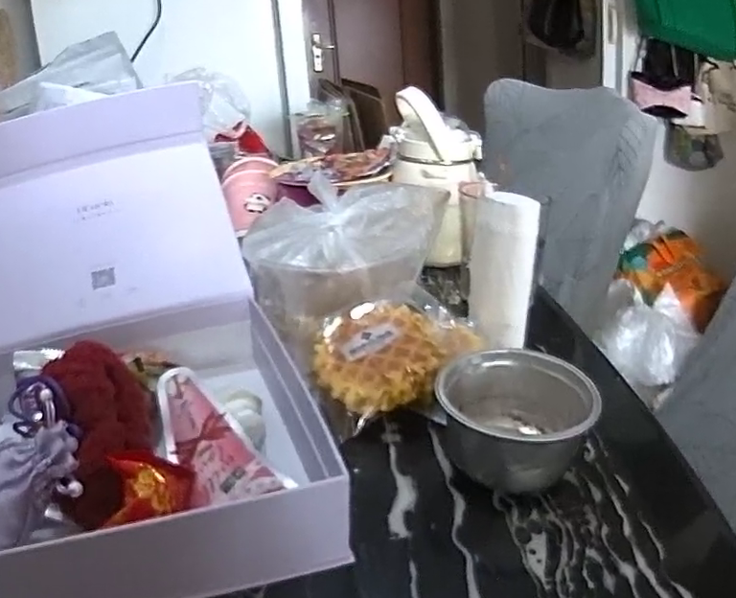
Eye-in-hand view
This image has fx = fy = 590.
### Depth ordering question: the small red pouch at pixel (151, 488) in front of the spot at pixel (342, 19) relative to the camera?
yes

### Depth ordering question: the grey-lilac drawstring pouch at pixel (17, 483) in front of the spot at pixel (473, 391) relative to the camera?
yes

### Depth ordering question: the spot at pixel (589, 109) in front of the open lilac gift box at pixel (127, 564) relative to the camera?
no

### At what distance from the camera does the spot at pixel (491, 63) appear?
The camera is 321.1 cm from the spot at pixel (491, 63).

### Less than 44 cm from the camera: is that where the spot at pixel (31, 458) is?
yes

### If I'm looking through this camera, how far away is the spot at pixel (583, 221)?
Roughly 70.3 cm from the viewpoint.

